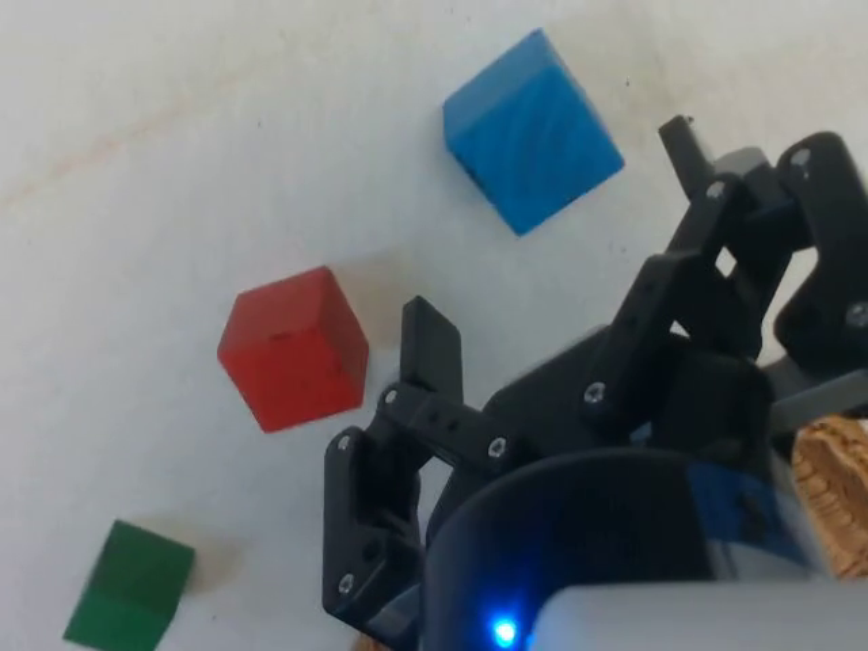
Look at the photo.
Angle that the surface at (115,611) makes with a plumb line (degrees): 88
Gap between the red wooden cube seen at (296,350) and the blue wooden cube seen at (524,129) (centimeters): 9.0
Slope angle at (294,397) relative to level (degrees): 2
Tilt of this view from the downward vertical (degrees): 32
